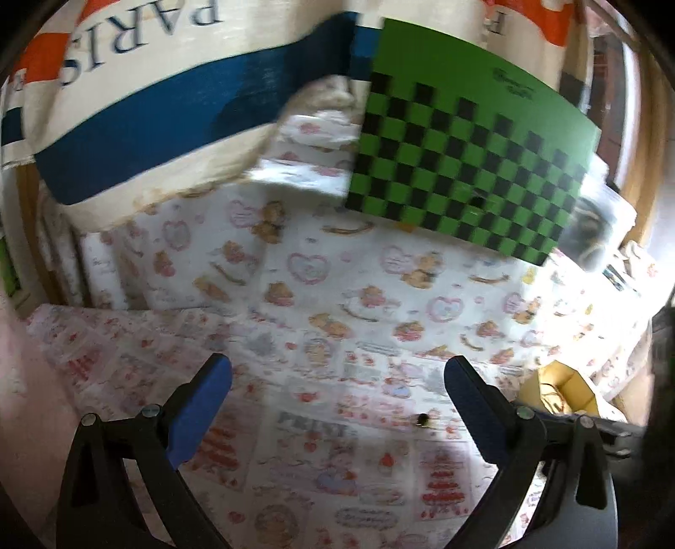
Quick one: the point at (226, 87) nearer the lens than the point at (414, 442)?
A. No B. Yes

B

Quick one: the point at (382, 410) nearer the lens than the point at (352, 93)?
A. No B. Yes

A

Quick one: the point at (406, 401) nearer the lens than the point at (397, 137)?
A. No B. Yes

A

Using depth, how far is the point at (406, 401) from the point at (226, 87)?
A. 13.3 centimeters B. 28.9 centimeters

B

